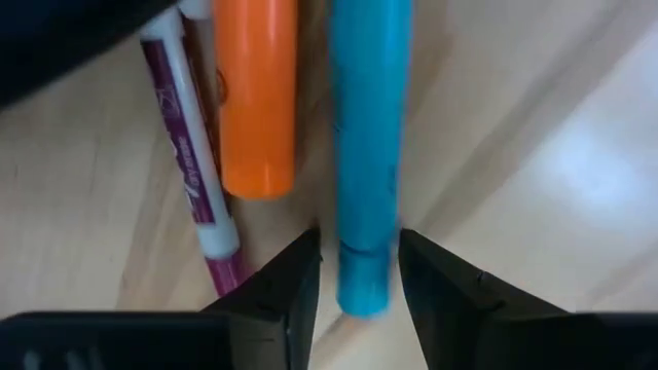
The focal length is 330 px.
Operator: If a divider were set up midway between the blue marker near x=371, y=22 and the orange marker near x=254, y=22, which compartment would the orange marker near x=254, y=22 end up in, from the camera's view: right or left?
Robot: left
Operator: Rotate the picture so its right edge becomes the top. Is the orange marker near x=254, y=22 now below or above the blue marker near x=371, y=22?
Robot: below
